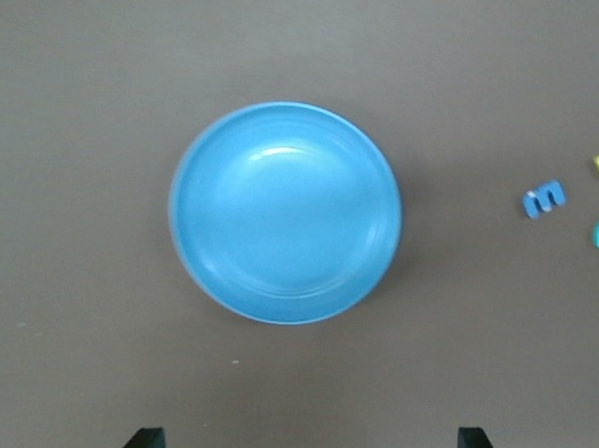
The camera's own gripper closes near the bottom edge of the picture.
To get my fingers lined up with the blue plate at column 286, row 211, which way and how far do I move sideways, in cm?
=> From here, 4.3 centimeters left.
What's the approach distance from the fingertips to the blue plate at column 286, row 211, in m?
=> The blue plate at column 286, row 211 is 0.290 meters ahead.
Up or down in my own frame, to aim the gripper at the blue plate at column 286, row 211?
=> Go up.
